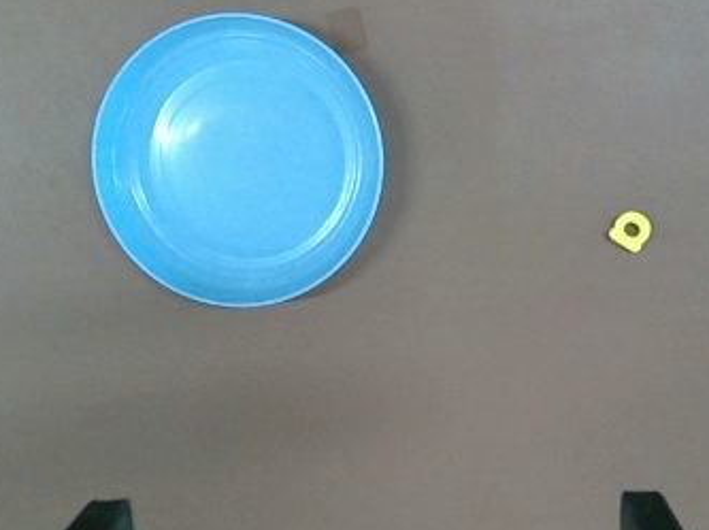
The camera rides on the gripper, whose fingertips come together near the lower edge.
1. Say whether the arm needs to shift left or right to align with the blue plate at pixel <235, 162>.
Left.
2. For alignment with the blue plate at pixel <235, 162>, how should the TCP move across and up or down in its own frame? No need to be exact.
Left by 13 centimeters, then up by 5 centimeters.
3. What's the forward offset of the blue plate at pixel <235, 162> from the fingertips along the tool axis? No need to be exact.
42 centimeters.
